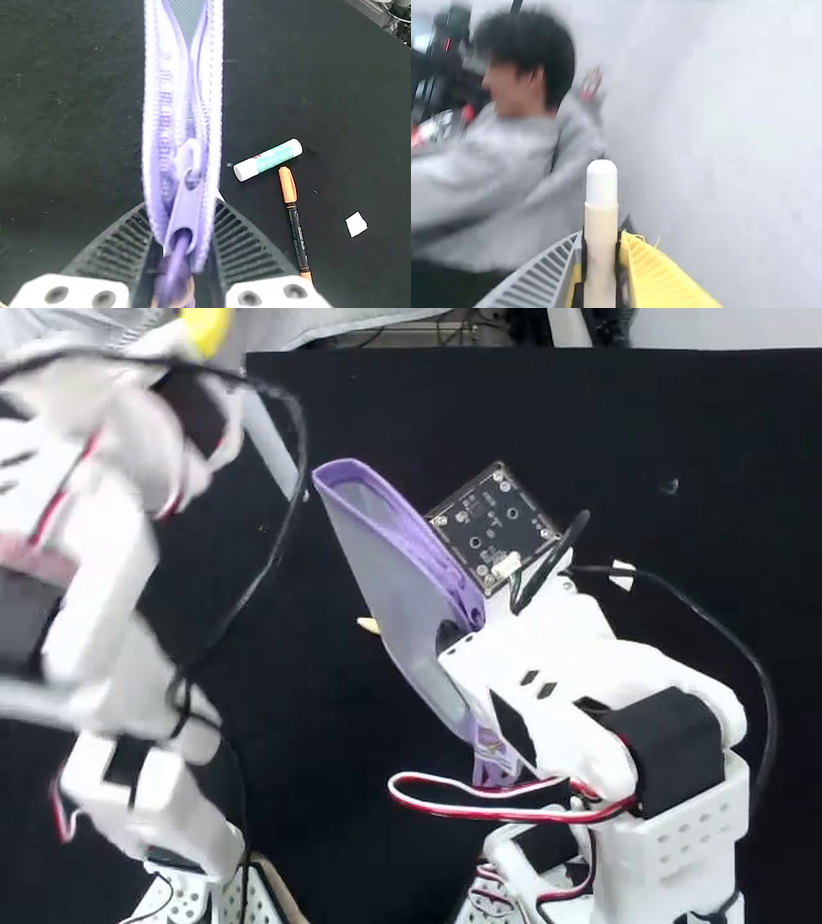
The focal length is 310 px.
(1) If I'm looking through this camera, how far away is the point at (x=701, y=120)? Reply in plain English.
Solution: Around 1.095 meters.
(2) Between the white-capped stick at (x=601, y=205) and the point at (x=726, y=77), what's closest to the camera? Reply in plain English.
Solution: The white-capped stick at (x=601, y=205), it seems.
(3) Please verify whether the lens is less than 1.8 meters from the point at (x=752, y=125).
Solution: Yes
